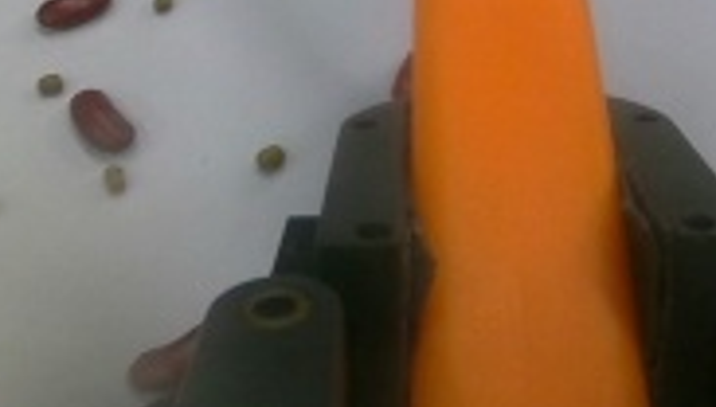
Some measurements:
Taking the point at (99, 268) as the closer one, how much farther is the point at (385, 84)? 2.6cm
Determine whether the point at (123, 103) is located at a distance greater than 10cm from the camera. (yes/no) yes
How far does the camera sit from the point at (651, 88)? 18.6cm
Which is closer to the camera if you compare the point at (205, 17) and the point at (84, 193)? the point at (84, 193)
please estimate depth for the point at (471, 369) 7.5cm
Measure how far the point at (205, 17) and the point at (651, 88) are from each other. 10.0cm
